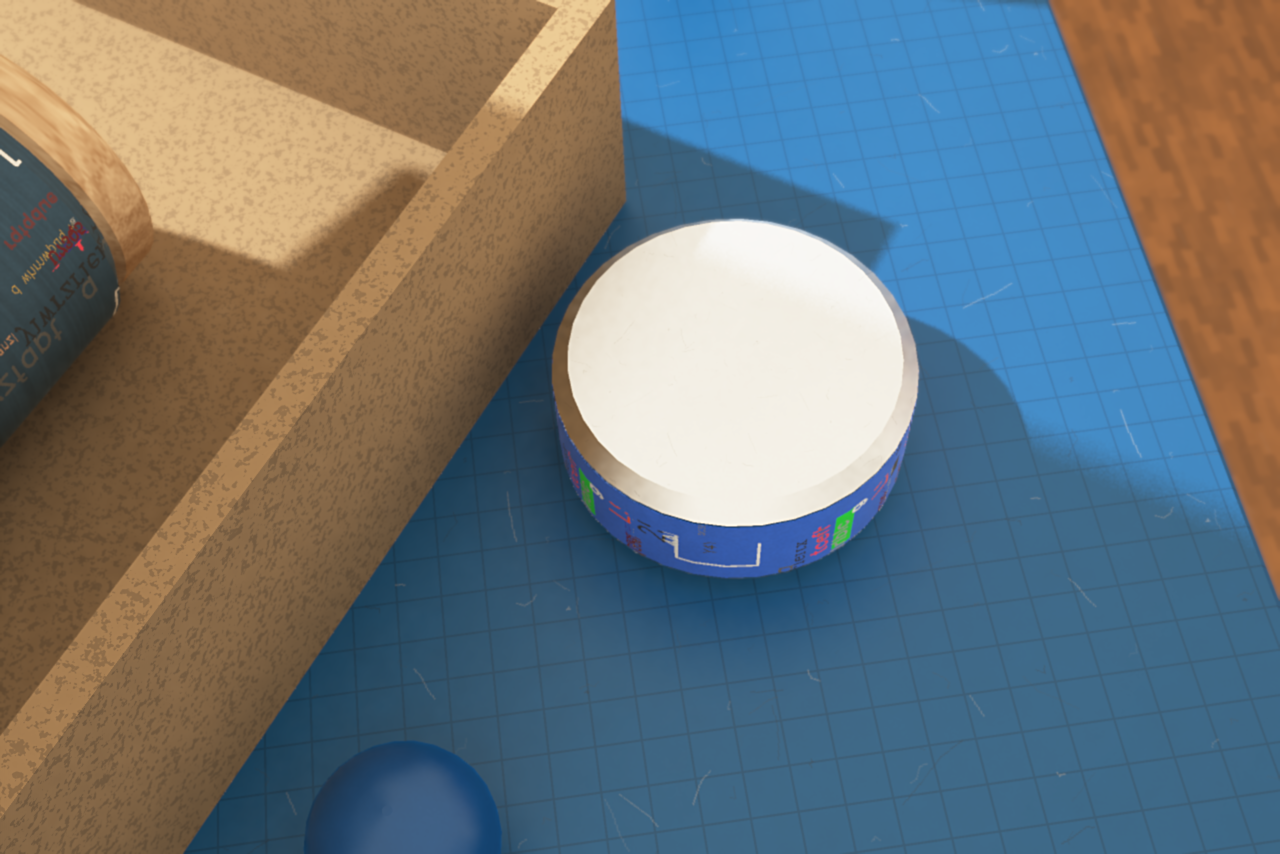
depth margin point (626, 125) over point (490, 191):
9.7 centimetres.
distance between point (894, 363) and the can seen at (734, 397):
3.8 centimetres.
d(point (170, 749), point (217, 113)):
20.4 centimetres.
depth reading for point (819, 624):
36.0 centimetres.
